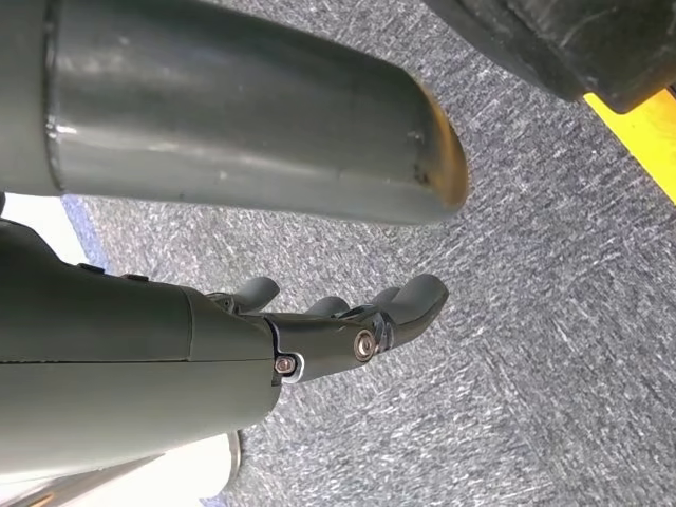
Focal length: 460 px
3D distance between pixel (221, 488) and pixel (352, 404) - 19.4 inches
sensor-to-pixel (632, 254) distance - 22.3 inches
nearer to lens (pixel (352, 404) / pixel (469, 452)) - Pixel (469, 452)
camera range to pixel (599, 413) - 24.2 inches
